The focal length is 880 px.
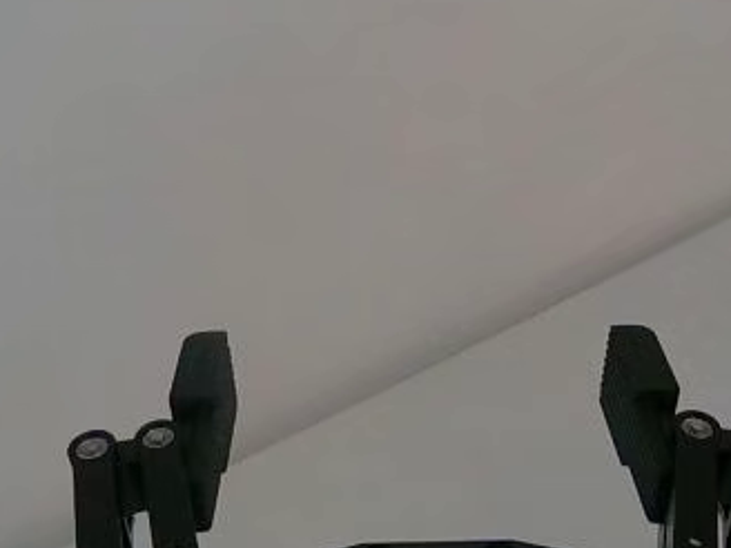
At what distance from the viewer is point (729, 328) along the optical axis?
14.14 inches

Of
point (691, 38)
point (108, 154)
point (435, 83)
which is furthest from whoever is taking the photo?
point (691, 38)

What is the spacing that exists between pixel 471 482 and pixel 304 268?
108 millimetres

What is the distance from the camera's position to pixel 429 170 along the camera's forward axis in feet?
1.22

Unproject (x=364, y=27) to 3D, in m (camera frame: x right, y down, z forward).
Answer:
(0.000, -0.092, 0.327)

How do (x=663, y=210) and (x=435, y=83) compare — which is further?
(x=663, y=210)

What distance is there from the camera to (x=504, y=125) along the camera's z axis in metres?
0.38

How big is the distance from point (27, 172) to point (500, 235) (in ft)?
0.69

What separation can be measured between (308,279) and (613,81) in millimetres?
175

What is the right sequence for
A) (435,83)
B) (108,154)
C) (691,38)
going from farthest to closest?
(691,38)
(435,83)
(108,154)

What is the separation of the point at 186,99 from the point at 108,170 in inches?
1.42

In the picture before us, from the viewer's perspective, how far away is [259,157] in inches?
12.85

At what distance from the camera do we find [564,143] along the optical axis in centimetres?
40.7

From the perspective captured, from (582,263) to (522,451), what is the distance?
139 millimetres

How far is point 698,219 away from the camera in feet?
1.50

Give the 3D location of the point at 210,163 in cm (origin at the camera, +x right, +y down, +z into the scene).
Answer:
(-5.6, -4.0, 31.8)

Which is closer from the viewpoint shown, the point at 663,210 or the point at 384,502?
the point at 384,502

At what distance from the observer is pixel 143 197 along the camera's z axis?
0.31 m

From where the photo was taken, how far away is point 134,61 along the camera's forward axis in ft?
0.95

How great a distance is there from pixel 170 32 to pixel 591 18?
19.3cm

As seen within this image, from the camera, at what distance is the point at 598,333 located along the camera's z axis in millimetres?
371

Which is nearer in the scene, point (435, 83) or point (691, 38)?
point (435, 83)

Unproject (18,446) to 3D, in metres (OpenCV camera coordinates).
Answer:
(-0.128, 0.064, 0.329)
